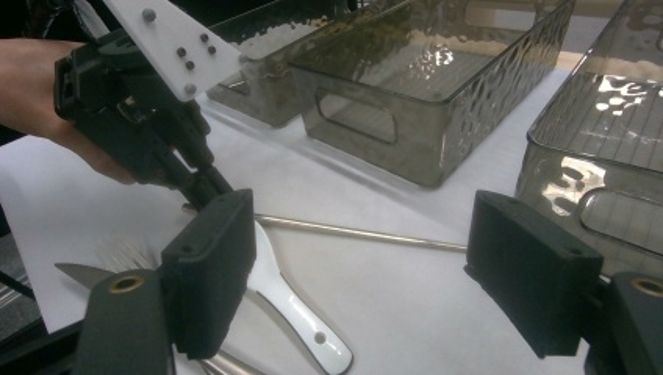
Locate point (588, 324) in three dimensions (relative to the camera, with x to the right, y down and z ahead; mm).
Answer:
(52, 28, 68)

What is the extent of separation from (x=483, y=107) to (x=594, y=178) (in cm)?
11.8

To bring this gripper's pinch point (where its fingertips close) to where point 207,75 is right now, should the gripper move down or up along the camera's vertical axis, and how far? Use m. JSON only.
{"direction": "up", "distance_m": 0.069}

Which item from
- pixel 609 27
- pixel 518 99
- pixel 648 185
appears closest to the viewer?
pixel 648 185

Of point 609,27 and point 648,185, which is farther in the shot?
point 609,27

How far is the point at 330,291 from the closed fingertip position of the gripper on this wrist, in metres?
0.117

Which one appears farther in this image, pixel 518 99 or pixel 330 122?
pixel 518 99

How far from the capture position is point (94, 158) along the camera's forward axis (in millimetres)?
204

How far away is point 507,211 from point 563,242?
16 mm

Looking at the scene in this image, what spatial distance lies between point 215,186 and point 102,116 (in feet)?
0.275

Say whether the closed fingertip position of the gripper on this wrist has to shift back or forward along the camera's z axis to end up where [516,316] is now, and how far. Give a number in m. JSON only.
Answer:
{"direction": "back", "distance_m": 0.030}

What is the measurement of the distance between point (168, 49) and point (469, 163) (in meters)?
0.232

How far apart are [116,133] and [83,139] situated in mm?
23

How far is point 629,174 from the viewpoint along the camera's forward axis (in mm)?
151

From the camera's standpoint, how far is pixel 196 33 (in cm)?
18.4

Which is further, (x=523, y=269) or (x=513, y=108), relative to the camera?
(x=513, y=108)

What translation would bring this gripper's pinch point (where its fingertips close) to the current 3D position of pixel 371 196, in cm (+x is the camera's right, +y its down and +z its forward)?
(2.3, 0.0, 15.7)

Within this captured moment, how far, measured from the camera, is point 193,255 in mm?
64

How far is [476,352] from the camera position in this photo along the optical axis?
0.574 feet

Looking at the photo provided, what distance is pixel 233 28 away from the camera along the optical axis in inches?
17.00

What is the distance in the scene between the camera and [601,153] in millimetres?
267

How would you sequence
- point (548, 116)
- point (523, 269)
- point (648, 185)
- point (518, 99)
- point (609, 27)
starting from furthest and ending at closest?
point (518, 99)
point (609, 27)
point (548, 116)
point (648, 185)
point (523, 269)

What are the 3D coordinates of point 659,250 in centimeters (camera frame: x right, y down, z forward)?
(19.3, 3.7, 19.9)

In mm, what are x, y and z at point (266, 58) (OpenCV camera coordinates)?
(-60, -120, 316)

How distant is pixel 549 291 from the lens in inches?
2.81

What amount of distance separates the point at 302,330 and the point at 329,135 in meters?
0.182

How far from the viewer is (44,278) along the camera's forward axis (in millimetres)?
253
